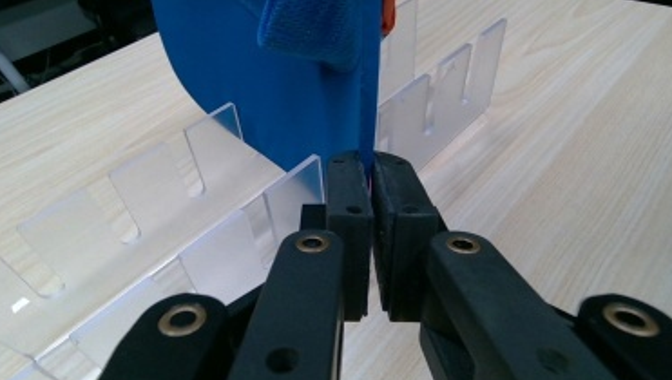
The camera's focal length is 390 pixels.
the spot at (x=238, y=20) distance from viewpoint: 17.8 centimetres
estimated depth of the spot at (x=569, y=339): 5.3 centimetres
range offset the spot at (x=486, y=69) behind the spot at (x=55, y=355): 12.2 centimetres
true distance the spot at (x=451, y=129) to the spot at (x=538, y=133): 6.1 centimetres
viewer distance to the spot at (x=538, y=133): 25.9 centimetres
viewer distance to the spot at (x=451, y=129): 25.0 centimetres
